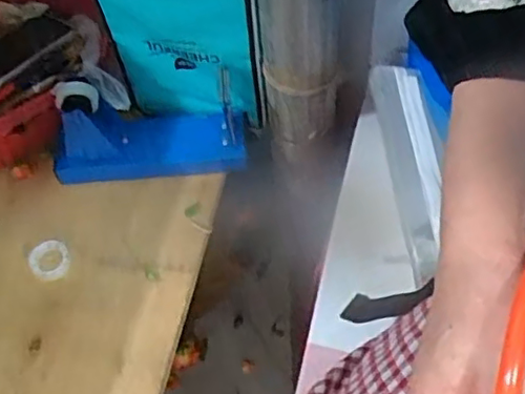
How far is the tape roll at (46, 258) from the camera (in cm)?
62.9
